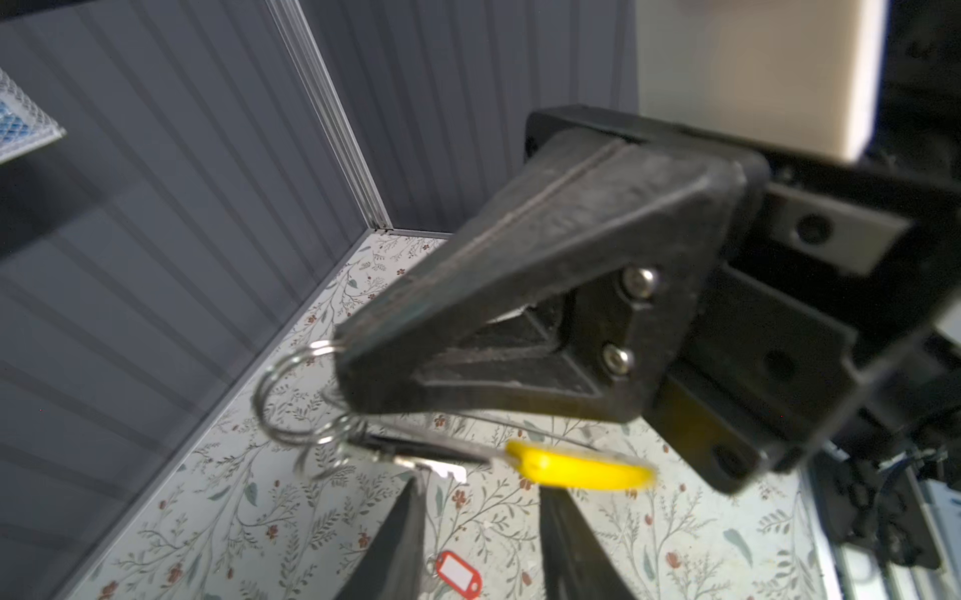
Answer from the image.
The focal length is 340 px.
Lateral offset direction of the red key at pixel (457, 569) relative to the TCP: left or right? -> left
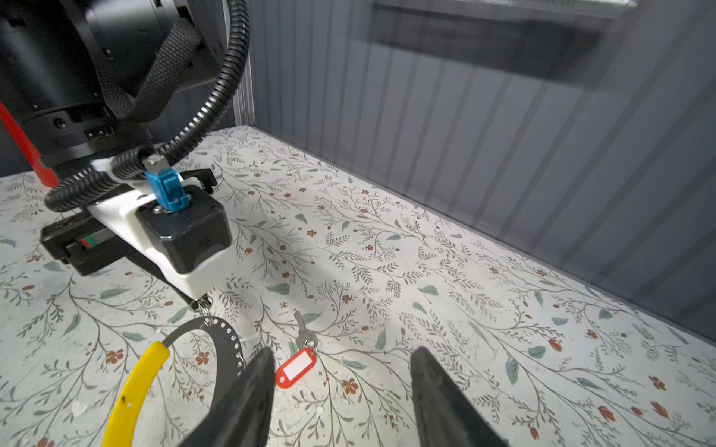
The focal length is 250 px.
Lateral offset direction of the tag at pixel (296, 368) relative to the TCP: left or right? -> left
